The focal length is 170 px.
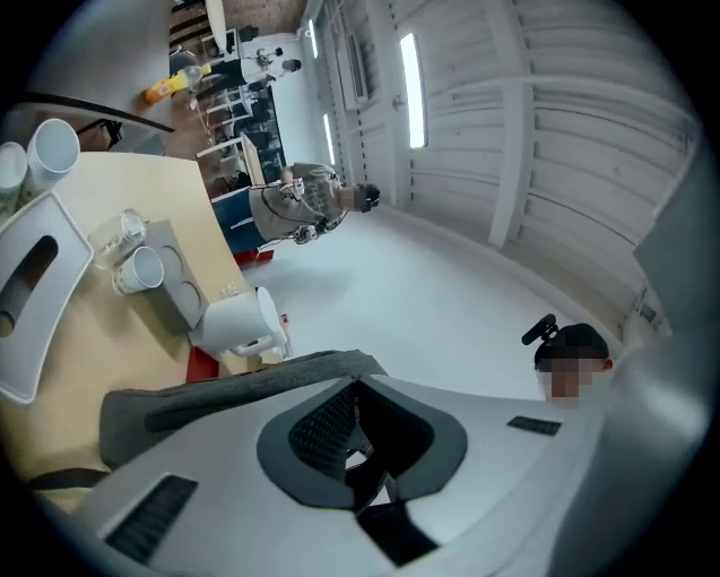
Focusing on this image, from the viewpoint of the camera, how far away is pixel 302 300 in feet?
4.203

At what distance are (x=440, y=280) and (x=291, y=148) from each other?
5167 mm

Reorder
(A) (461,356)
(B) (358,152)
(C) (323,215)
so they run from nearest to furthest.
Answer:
(A) (461,356)
(C) (323,215)
(B) (358,152)

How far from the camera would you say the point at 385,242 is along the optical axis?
1922 mm

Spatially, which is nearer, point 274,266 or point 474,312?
point 474,312

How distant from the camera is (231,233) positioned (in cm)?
94.5

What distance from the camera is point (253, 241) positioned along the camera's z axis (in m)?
1.036

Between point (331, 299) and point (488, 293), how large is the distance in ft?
3.982

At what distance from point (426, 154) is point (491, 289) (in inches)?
81.73

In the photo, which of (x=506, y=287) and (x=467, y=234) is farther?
(x=467, y=234)

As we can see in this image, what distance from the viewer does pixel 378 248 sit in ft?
6.024

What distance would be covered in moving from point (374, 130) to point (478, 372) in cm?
412.2

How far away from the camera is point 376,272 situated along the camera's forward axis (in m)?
1.492

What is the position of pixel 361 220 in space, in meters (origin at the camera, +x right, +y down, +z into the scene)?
(0.020, -1.108, 2.637)

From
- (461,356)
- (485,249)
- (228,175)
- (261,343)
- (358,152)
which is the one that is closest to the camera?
(261,343)

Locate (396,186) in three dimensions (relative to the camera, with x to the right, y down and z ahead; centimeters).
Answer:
(59.7, -167.1, 250.4)

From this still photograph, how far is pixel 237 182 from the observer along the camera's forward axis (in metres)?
2.607

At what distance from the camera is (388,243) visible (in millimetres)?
1889

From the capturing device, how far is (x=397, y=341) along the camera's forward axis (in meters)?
0.955

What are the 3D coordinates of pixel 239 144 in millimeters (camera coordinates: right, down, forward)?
(-2368, -2833, 2278)

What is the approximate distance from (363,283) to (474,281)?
926 millimetres

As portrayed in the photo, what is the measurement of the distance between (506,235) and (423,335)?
1.287 meters
